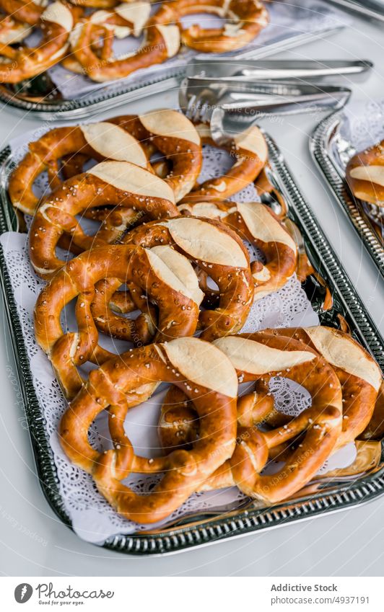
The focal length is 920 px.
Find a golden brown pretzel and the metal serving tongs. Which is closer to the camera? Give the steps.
Golden brown pretzel: at (177, 463), depth ≈ 64.2 cm
Metal serving tongs: at (275, 68), depth ≈ 89.1 cm
Comparison: 64.2 < 89.1
Answer: golden brown pretzel
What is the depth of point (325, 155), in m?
0.867
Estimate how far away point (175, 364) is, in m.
0.669
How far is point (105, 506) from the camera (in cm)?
65.3
